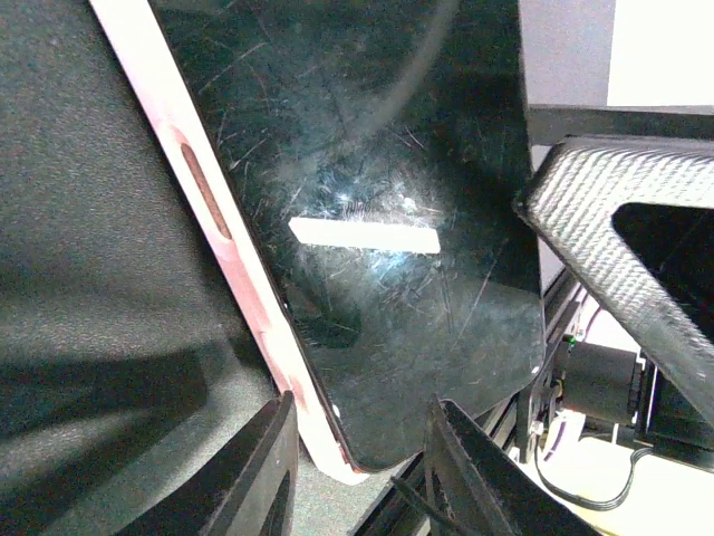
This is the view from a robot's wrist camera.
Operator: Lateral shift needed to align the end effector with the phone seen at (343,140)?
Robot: Left: 4 millimetres.
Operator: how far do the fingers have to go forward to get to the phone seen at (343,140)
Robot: Approximately 15 millimetres.
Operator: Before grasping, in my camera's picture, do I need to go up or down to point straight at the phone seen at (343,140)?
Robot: Up.
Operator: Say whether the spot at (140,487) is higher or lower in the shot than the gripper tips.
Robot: Lower.
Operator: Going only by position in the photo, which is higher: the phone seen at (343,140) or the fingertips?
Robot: The phone seen at (343,140).
